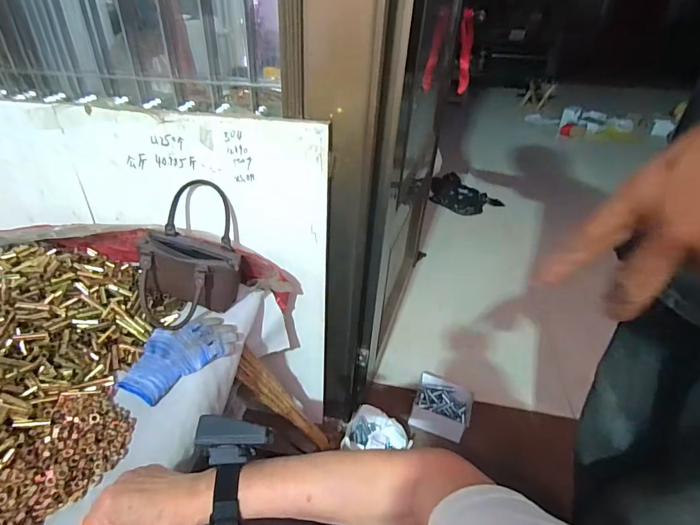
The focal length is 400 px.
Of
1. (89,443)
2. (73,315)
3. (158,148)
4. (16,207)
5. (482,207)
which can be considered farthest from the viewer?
(482,207)

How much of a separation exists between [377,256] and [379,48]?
390 millimetres

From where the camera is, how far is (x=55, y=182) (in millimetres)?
770

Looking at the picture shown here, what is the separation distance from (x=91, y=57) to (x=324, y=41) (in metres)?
0.44

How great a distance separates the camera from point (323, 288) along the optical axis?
0.81 m

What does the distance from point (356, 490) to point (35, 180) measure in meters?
0.88

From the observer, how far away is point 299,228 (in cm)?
73.8

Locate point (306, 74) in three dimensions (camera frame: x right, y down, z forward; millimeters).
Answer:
(-69, -288, 603)

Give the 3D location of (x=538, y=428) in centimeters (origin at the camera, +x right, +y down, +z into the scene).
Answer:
(52.3, 46.7, 116.0)

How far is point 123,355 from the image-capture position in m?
0.63

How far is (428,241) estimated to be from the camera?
6.130 ft

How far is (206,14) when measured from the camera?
1.983 feet

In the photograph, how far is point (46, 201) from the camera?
2.634 ft

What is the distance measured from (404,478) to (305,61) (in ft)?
1.84

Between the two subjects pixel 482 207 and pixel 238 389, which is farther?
pixel 482 207

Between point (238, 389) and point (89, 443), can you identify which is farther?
point (238, 389)

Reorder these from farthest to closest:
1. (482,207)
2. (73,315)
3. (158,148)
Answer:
(482,207)
(158,148)
(73,315)

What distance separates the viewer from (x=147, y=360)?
23.67 inches

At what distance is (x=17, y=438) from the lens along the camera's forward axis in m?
0.48

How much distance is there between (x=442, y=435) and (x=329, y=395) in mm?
315

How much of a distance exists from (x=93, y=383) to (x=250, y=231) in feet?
1.19

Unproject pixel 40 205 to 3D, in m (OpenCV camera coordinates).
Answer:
(-0.677, -0.124, 0.813)

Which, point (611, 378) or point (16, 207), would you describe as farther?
point (16, 207)
